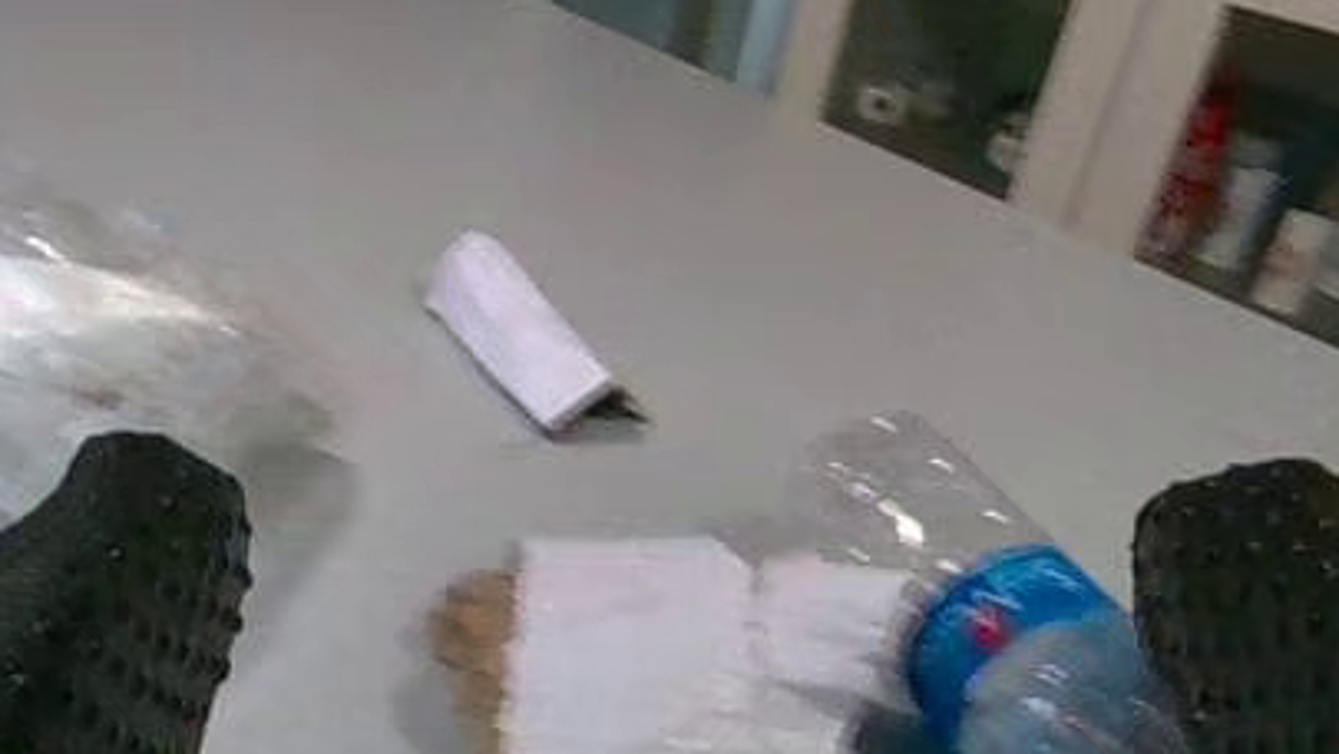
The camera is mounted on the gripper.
In the real world, how wide is the small white rolled scrap? [mm] Format: JSON

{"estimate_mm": 31}

Looking at this photo, what's the depth of the small white rolled scrap? [mm] Format: JSON

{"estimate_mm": 425}

What is the distance between the small white rolled scrap and the blue label, measured point to point? [mm] Format: JSON

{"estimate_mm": 211}

Guess how far the blue label is from the lens. [mm] Format: JSON

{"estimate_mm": 261}

